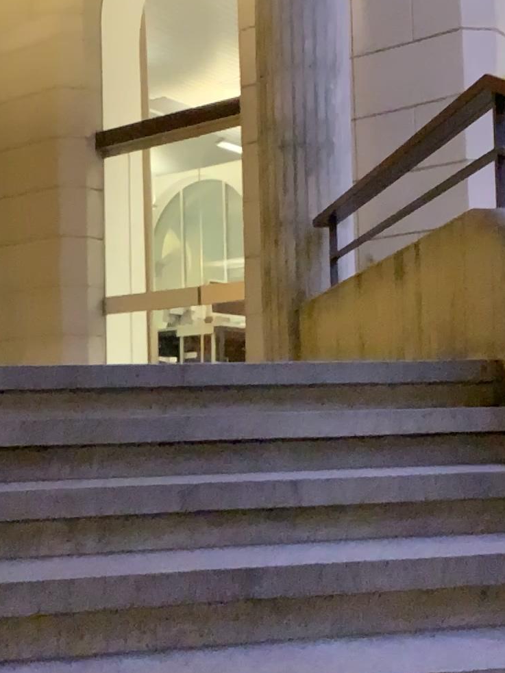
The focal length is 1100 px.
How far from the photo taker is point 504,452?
2.88 m

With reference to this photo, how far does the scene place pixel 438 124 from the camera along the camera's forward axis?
409 centimetres

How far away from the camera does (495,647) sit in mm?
1963

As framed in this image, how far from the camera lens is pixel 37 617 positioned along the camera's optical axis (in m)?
2.12

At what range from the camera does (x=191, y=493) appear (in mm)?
2494

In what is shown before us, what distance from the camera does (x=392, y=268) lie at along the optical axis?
4405 mm

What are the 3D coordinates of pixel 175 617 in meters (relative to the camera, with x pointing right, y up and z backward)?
(-0.15, -0.56, -2.18)

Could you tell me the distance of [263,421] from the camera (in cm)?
300

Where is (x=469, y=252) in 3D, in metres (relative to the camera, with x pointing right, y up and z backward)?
(0.72, 0.28, -3.60)

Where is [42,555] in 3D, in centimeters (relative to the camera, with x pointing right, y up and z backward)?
(-43, -45, -226)

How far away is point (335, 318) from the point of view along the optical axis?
4.83 m

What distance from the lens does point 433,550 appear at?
2342 mm

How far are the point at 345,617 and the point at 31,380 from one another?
4.39ft
